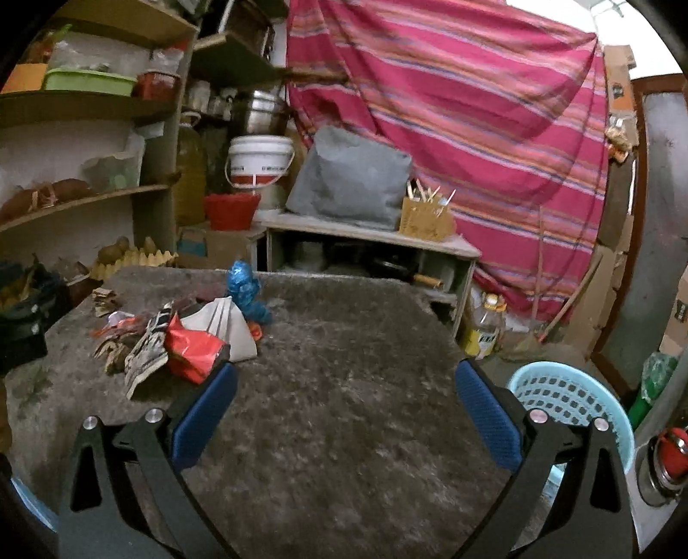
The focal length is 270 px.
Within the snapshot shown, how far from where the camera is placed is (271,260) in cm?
95.6

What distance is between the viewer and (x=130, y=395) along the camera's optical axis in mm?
201

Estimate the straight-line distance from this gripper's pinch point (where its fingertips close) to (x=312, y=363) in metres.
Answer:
0.21

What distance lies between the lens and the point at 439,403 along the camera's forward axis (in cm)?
26.8

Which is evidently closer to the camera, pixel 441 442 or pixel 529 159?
pixel 441 442

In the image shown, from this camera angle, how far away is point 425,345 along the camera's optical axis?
377mm

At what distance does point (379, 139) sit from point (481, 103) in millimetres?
547

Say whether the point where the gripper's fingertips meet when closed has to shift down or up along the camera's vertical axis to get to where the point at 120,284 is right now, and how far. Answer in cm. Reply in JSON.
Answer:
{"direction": "up", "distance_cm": 3.4}

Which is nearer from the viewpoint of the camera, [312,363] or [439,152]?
[312,363]

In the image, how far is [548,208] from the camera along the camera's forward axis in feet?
3.51

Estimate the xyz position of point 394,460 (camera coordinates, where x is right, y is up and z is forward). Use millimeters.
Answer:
(46, -163, 200)

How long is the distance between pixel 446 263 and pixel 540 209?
0.76 metres

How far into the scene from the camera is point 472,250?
33.08 inches

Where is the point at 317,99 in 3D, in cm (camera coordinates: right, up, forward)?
(-13.8, 89.8, 106.8)

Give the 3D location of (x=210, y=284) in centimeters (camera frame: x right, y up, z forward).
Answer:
(-27.5, -0.3, 49.0)

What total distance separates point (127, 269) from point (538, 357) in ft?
5.89

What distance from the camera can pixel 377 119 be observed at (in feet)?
3.46

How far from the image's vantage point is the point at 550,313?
1.24m

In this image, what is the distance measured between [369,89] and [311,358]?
47.51 inches

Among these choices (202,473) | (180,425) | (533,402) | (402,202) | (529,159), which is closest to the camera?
(180,425)

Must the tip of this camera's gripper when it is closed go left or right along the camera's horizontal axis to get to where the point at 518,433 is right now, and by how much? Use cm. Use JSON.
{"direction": "right", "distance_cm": 5.0}

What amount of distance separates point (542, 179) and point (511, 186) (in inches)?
8.48

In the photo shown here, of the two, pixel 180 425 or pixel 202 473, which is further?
pixel 202 473

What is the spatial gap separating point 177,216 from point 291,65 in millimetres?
949

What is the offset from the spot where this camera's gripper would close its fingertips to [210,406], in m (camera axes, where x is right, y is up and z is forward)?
(-0.050, -0.009, -0.049)

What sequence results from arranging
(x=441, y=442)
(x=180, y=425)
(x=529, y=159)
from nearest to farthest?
(x=180, y=425), (x=441, y=442), (x=529, y=159)

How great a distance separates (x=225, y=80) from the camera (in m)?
0.96
